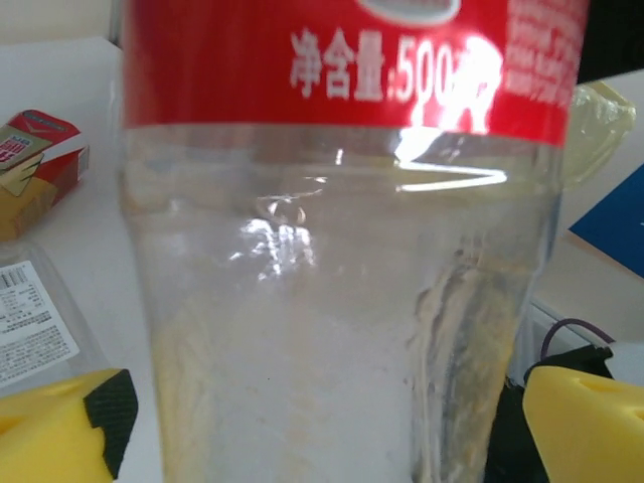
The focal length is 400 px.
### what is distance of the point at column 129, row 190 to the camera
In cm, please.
41.2 cm

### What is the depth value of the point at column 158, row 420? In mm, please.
292 mm

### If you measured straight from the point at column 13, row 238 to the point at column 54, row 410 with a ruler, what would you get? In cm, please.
32.0 cm

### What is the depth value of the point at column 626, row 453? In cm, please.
6.4 cm

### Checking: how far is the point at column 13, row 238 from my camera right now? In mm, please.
317 mm

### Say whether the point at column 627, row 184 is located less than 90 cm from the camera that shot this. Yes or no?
yes

